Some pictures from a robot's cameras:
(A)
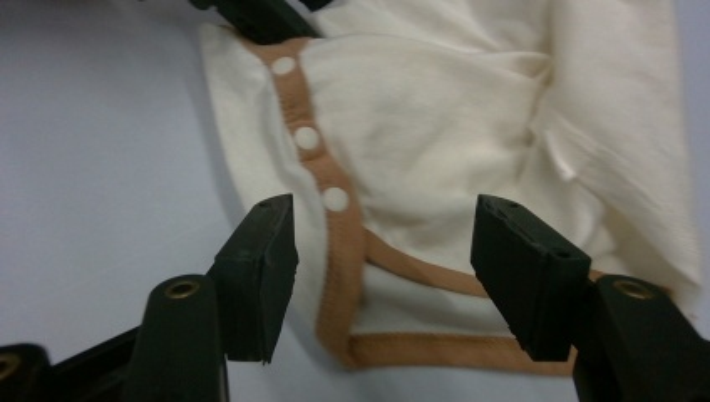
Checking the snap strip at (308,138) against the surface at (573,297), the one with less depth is the surface at (573,297).
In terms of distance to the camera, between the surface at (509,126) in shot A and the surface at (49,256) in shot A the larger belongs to the surface at (509,126) in shot A.
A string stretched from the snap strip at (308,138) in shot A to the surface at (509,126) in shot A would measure 3.3 in.
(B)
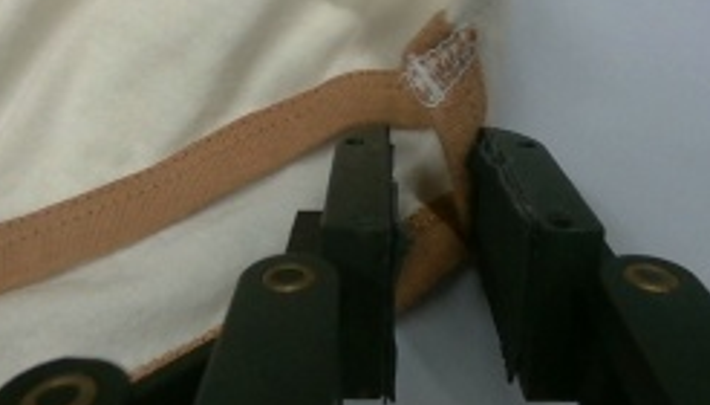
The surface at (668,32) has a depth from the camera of 4.8 in.
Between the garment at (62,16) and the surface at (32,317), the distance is 2.1 in.
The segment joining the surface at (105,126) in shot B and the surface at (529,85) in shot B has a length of 3.0 in.
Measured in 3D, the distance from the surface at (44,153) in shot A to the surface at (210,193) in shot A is 2.6 in.
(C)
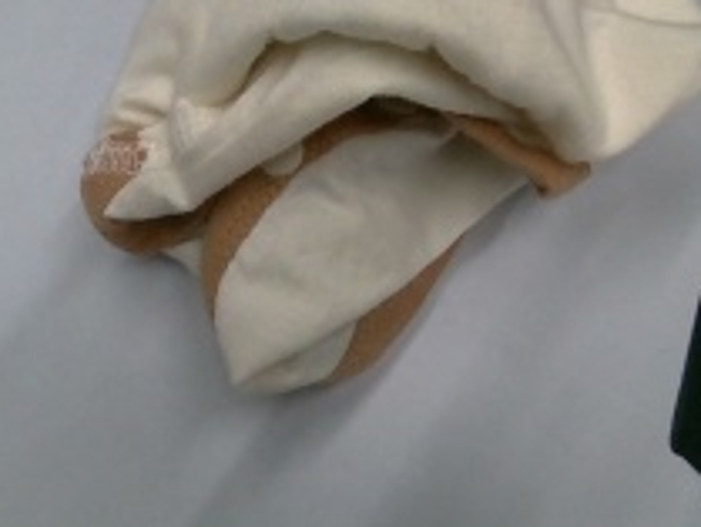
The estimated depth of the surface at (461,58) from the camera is 4.7 in.
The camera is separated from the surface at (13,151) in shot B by 4.2 in.
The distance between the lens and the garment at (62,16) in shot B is 4.4 in.
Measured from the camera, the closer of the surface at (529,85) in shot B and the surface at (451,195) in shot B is the surface at (451,195) in shot B.
